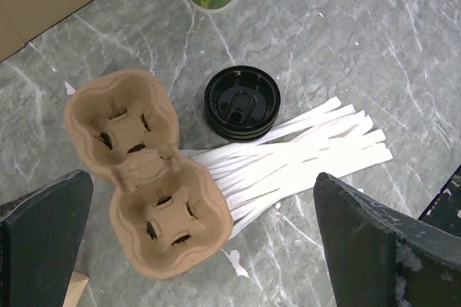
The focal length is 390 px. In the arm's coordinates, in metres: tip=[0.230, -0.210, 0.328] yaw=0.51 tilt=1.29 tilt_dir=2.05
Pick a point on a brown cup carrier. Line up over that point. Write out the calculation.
Brown cup carrier: at (168, 207)
Where the gripper would land: (184, 248)
Gap right in the picture ≈ -0.017 m
Gap up in the picture ≈ 0.045 m
Picture right, in the arm's axes = (cos(yaw), sin(yaw)) = (cos(0.51), sin(0.51)) = (0.873, 0.488)
Picture up, in the arm's axes = (-sin(yaw), cos(yaw)) = (-0.488, 0.873)
Move = gap right × picture right + gap up × picture up = -0.017 × (0.873, 0.488) + 0.045 × (-0.488, 0.873) = (-0.037, 0.031) m
Goal = tip + move = (0.230, -0.210) + (-0.037, 0.031) = (0.193, -0.179) m
Distance to move = √((-0.037)² + 0.031²) = 0.048 m
Lined up before moving (within 0.02 m)? 0.048 ≥ 0.02, so no
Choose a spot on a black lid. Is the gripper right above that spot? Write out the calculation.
Black lid: at (242, 96)
Where the gripper would land: (184, 248)
Gap right in the picture ≈ 0.064 m
Gap up in the picture ≈ 0.184 m
Picture right, in the arm's axes = (cos(yaw), sin(yaw)) = (cos(0.51), sin(0.51)) = (0.873, 0.488)
Picture up, in the arm's axes = (-sin(yaw), cos(yaw)) = (-0.488, 0.873)
Move = gap right × picture right + gap up × picture up = 0.064 × (0.873, 0.488) + 0.184 × (-0.488, 0.873) = (-0.034, 0.192) m
Goal = tip + move = (0.230, -0.210) + (-0.034, 0.192) = (0.196, -0.018) m
Distance to move = √((-0.034)² + 0.192²) = 0.195 m
Lined up (within 0.02 m)? 0.195 ≥ 0.02, so no
